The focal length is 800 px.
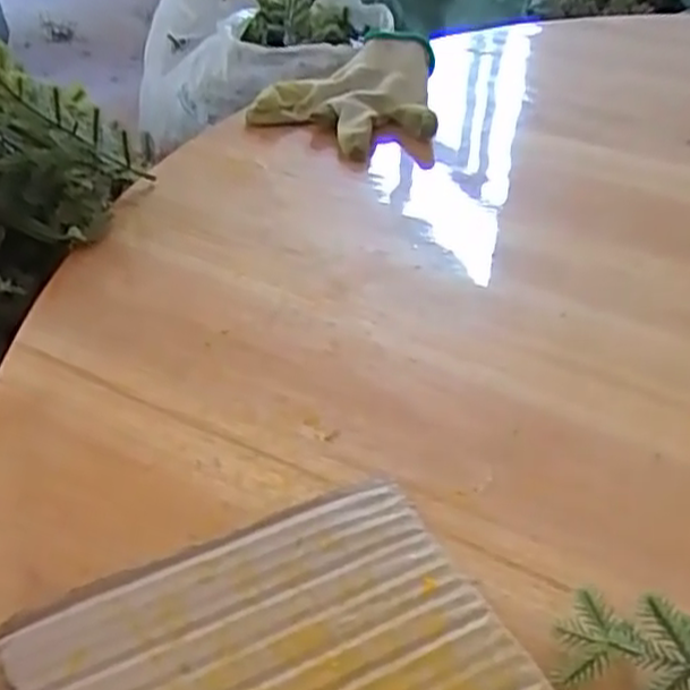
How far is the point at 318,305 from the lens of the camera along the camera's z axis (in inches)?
18.01

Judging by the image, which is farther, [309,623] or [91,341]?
[91,341]

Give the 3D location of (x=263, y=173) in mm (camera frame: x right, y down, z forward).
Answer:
(-59, -124, 589)

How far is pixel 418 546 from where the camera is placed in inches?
12.79

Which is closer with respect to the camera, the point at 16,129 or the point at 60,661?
the point at 60,661

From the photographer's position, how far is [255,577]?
311 millimetres

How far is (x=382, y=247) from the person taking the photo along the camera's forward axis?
0.51 meters

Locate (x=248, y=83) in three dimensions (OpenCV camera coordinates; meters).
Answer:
(-0.089, -0.242, 0.753)

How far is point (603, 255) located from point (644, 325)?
0.07 m

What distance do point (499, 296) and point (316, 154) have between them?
211 mm

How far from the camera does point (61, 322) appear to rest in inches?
17.63

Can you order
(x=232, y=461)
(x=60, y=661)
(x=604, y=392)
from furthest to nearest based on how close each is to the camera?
(x=604, y=392) > (x=232, y=461) > (x=60, y=661)

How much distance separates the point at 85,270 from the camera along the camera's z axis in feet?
1.59

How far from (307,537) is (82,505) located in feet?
0.34

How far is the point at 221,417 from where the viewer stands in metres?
0.39

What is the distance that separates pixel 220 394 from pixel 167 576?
0.11m

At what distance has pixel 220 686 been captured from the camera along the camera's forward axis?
0.907 feet

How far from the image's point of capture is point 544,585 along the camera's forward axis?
12.51 inches

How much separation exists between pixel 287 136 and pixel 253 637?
1.435ft

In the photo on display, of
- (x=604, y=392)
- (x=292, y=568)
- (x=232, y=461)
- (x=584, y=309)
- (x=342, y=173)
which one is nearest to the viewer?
(x=292, y=568)

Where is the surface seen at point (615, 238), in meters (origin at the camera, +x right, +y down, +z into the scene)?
(0.174, -0.068, 0.516)

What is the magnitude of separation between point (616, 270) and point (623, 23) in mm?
488
